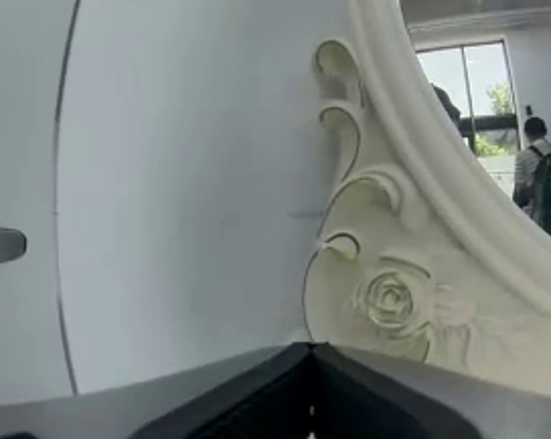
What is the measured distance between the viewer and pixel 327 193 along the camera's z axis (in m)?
0.321

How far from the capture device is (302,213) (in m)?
0.337

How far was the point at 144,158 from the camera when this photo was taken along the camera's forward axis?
18.51 inches

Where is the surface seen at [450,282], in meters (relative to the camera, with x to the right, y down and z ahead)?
(0.136, 0.052, 0.215)

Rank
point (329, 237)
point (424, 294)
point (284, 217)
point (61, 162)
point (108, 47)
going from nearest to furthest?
1. point (424, 294)
2. point (329, 237)
3. point (284, 217)
4. point (108, 47)
5. point (61, 162)

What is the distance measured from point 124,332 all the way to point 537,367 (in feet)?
1.944

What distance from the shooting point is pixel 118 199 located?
509 mm

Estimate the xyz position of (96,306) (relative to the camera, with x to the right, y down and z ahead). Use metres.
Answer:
(-0.358, 0.176, 0.566)

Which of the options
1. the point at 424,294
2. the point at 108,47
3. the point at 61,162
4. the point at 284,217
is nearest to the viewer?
the point at 424,294

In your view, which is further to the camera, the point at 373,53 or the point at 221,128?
the point at 221,128

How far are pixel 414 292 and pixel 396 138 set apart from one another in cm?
11.9

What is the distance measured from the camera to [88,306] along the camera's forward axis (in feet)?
1.910

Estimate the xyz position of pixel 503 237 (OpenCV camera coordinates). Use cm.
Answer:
(16.2, 1.6, 18.3)

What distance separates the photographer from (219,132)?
1.285 ft

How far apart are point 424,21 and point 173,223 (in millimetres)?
405

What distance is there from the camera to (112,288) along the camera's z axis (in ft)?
1.742

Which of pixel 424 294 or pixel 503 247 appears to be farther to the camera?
pixel 424 294

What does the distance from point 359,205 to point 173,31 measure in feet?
1.387

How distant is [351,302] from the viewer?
10.25 inches

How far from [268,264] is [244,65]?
10.06 inches

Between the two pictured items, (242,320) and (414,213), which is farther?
(242,320)

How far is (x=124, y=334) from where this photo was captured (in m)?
0.522

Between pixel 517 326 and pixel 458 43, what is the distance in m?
0.254
